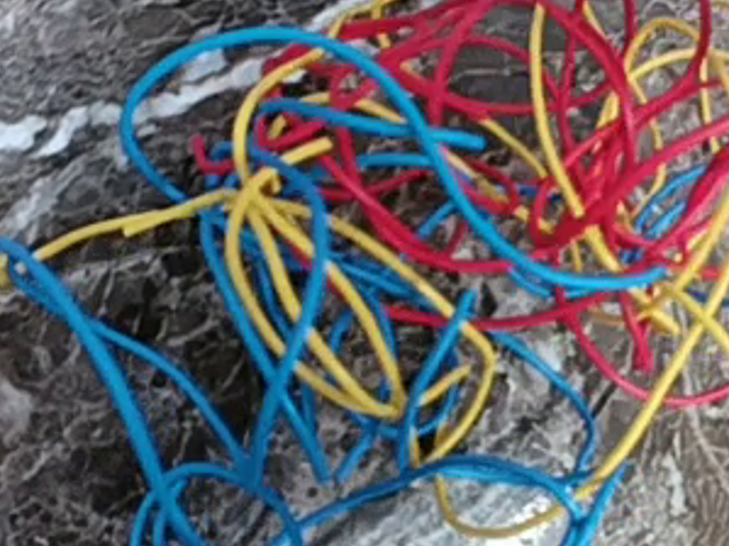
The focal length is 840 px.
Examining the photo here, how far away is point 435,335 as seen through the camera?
16.8cm

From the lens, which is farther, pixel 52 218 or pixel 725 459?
pixel 725 459

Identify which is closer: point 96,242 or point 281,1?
point 96,242

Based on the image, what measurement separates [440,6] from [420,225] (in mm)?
50

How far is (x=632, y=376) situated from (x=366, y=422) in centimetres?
6.9

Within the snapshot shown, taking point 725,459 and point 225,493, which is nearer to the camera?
point 225,493

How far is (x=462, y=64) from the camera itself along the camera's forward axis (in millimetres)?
182

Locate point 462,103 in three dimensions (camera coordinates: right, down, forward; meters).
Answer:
(0.020, -0.034, 0.166)

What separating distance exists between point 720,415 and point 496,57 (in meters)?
0.107

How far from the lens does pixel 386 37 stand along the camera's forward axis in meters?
0.169

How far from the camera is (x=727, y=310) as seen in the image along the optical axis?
8.08 inches

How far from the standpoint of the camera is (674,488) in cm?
19.0

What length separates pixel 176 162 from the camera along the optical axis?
0.154m

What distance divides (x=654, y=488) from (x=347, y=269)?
3.76 inches

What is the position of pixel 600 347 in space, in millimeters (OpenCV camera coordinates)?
(54, 18, 187)

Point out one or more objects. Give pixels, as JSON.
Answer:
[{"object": "yellow cable", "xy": [674, 376]}]

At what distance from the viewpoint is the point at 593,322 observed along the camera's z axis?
0.613 feet

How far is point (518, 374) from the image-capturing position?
0.581 feet
